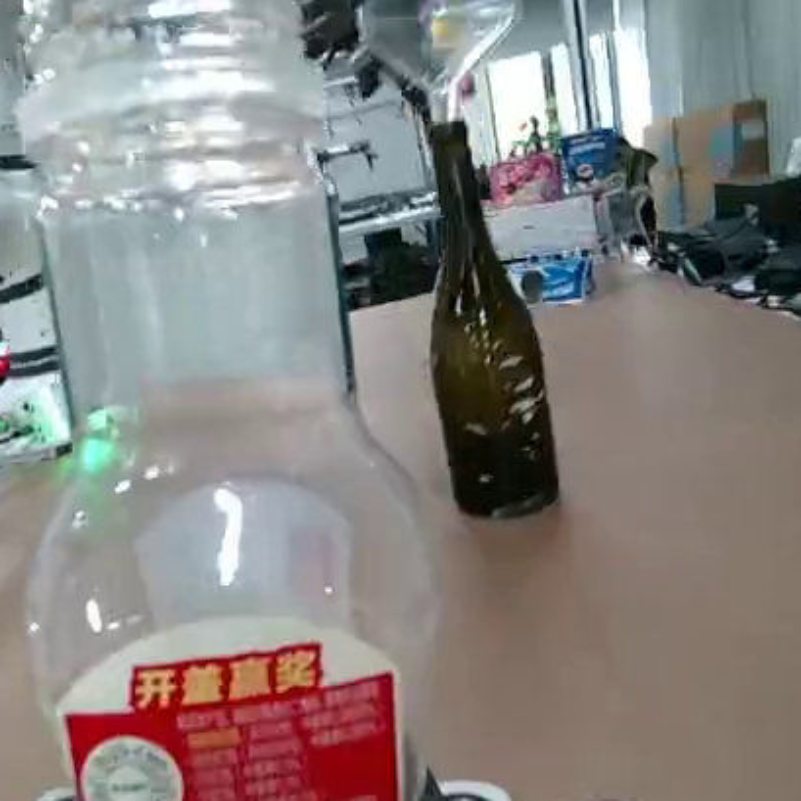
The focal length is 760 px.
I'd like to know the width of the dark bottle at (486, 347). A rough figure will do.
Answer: ~7 cm
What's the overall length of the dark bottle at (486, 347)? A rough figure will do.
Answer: ~29 cm
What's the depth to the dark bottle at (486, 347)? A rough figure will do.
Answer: ~56 cm
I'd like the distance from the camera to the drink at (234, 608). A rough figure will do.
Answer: ~9 cm
